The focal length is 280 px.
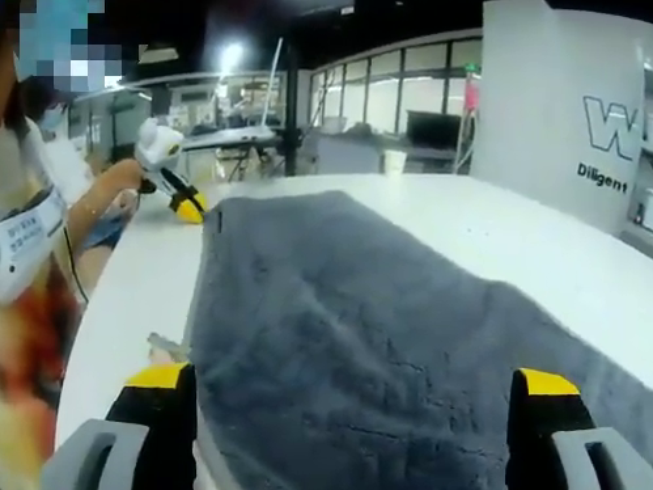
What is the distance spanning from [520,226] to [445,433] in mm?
561

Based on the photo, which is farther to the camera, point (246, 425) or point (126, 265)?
point (126, 265)

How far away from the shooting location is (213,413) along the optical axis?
143mm

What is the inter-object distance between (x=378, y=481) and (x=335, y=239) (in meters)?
0.310

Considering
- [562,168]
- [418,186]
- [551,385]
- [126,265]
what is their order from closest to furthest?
[551,385], [126,265], [418,186], [562,168]

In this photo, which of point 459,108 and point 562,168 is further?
point 459,108

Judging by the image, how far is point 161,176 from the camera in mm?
419

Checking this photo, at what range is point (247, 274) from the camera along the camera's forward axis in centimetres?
29.5

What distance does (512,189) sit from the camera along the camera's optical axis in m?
2.256

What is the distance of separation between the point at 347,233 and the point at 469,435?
1.026 feet

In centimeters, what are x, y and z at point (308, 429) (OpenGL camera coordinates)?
(-1.3, -11.0, -14.0)

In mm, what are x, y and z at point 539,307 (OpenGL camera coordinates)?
(238, -71, -239)

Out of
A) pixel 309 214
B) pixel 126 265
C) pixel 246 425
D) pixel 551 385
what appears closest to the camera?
pixel 551 385

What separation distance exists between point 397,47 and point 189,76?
3.973 m

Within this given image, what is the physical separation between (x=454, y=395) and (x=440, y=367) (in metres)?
0.027

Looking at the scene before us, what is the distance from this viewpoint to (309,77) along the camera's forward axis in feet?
20.707

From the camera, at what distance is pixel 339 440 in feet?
0.437

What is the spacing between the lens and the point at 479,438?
0.121 meters

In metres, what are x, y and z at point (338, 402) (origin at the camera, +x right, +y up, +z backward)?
(0.006, -0.101, -0.157)

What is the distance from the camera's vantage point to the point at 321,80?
20.768 feet

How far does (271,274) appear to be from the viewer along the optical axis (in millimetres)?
296

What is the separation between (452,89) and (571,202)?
2.415m

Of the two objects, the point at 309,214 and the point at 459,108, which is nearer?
the point at 309,214
